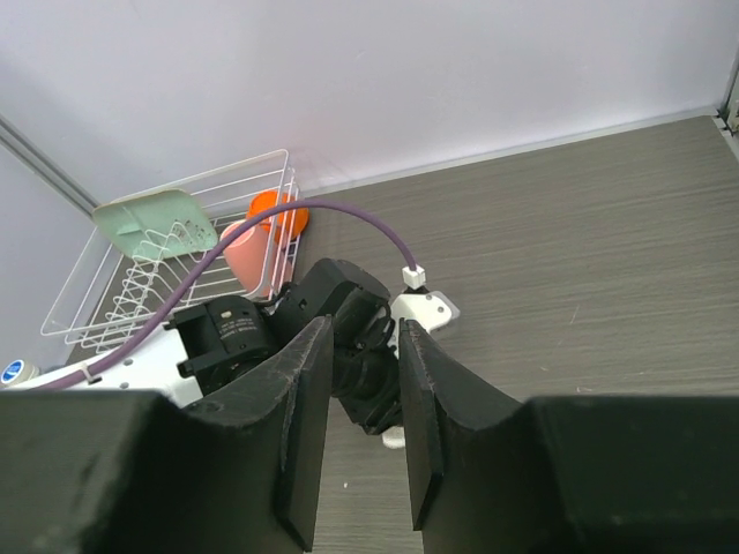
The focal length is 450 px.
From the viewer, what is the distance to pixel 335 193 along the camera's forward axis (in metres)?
0.842

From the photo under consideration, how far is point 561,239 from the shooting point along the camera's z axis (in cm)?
61.4

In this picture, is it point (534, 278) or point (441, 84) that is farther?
point (441, 84)

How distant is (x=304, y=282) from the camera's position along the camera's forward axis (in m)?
0.369

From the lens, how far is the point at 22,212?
84.9 centimetres

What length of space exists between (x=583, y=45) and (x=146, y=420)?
0.749m

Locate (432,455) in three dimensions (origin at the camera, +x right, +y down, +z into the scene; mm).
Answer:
(9, 27, 69)

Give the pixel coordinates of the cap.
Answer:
(395,436)

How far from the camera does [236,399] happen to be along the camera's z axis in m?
0.080

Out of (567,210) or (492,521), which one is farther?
(567,210)

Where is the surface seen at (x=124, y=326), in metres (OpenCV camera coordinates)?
(-0.438, 0.088, 0.797)

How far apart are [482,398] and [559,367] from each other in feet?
1.585

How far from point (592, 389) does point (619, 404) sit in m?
0.520

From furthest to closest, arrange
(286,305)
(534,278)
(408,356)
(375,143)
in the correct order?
(375,143) > (534,278) > (286,305) > (408,356)

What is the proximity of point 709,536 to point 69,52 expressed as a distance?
91.9 cm

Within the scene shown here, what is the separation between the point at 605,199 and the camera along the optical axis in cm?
63.0

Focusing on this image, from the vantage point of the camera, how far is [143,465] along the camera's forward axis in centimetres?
3.5

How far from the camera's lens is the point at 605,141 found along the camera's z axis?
69.4 cm
